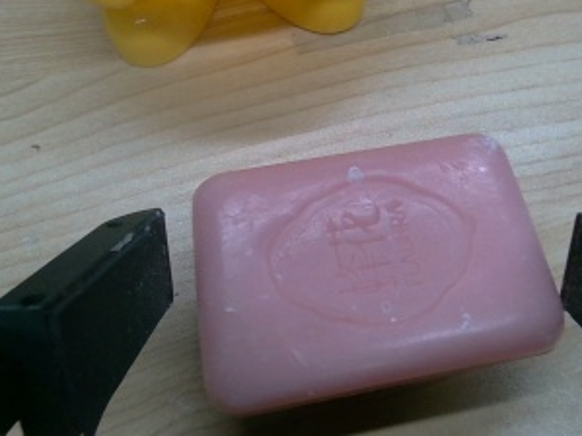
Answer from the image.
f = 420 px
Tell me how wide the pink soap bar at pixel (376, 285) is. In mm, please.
about 50 millimetres
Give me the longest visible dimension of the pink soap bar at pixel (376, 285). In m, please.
about 0.07 metres
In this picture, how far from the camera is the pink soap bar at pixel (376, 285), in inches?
about 3 inches
